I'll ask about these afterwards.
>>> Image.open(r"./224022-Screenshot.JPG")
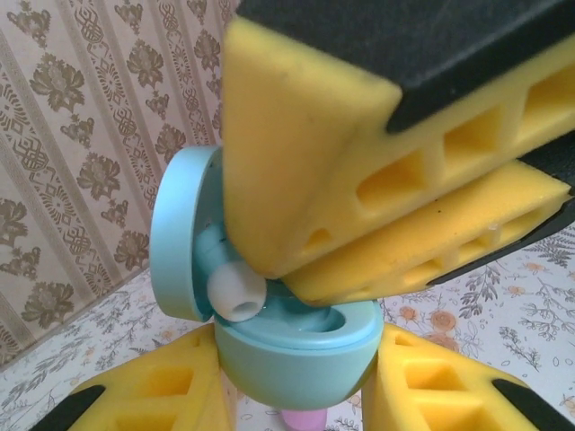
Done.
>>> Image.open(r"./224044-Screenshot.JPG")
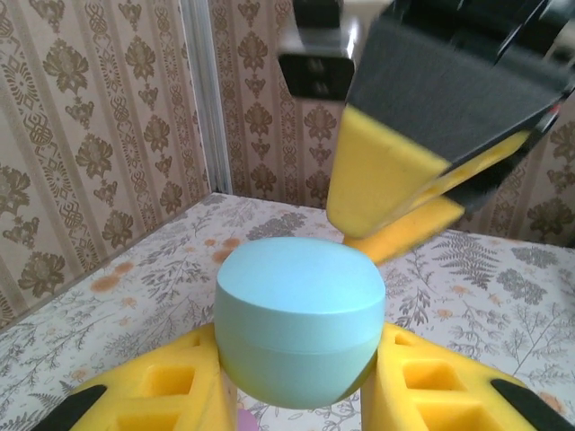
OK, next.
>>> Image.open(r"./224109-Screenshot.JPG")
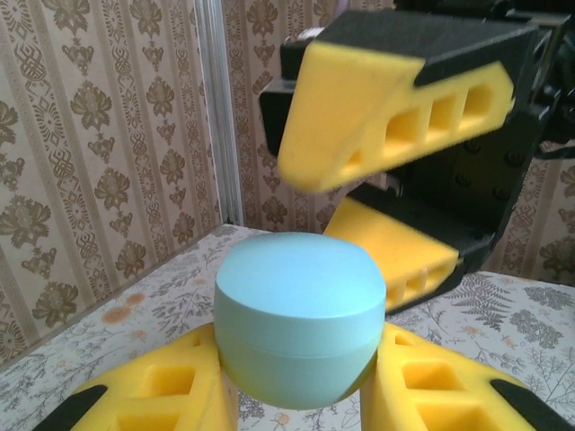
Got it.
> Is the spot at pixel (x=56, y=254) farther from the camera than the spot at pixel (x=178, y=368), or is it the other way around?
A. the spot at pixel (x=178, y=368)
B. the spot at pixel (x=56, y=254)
B
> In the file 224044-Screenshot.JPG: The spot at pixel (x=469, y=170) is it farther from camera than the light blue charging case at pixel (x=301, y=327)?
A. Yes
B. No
A
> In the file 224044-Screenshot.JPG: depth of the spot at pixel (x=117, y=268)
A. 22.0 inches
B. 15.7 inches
A
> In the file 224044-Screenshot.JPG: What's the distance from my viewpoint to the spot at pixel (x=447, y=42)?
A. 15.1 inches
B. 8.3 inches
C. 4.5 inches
C
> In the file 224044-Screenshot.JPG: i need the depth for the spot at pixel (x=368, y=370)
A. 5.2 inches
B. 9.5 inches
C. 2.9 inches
C
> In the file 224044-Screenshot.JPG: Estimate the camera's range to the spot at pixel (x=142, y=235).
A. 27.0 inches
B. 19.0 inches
A
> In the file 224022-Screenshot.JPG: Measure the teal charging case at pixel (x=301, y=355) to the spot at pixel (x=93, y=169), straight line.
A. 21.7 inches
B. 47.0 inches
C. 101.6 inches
A
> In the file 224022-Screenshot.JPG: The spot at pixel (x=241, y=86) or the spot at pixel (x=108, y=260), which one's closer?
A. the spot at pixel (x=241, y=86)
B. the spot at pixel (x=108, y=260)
A
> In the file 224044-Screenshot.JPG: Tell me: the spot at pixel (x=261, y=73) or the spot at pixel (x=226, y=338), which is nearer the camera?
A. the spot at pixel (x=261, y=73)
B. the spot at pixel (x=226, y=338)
B
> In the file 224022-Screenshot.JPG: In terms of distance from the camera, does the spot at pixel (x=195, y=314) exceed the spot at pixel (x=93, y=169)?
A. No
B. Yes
A
